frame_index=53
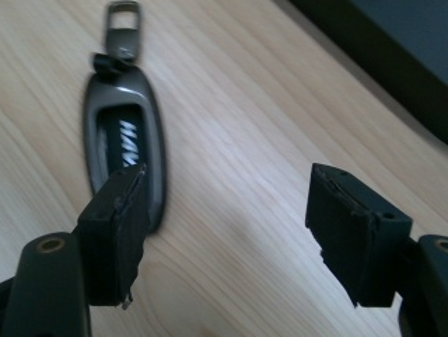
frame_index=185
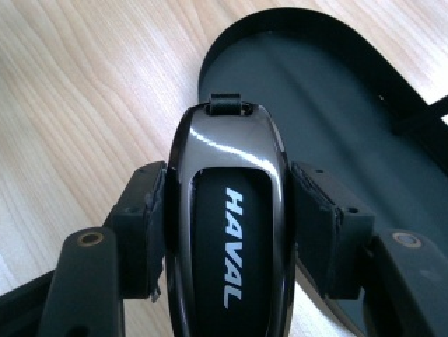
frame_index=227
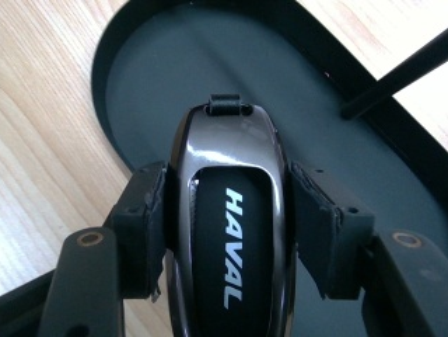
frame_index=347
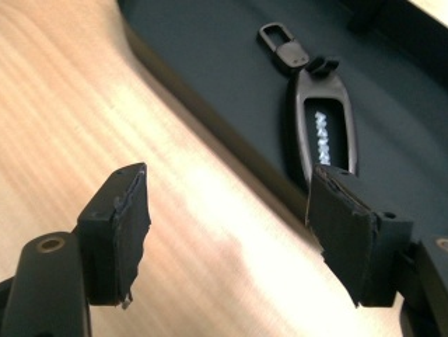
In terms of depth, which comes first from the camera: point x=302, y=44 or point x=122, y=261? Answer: Point x=122, y=261.
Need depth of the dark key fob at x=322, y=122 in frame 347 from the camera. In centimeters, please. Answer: 19.0 cm.
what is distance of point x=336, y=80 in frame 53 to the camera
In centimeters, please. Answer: 18.6 cm.
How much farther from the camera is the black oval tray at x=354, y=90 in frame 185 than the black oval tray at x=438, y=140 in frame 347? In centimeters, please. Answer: 6.8 cm.
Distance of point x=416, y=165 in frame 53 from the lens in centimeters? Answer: 17.8 cm.
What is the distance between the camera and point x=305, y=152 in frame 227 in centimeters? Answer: 21.7 cm.
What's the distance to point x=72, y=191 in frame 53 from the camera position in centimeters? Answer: 15.6 cm.
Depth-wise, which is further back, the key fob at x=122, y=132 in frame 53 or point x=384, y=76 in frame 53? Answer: Point x=384, y=76 in frame 53.
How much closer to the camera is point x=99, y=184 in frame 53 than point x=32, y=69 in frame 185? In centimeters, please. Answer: 10.3 cm.
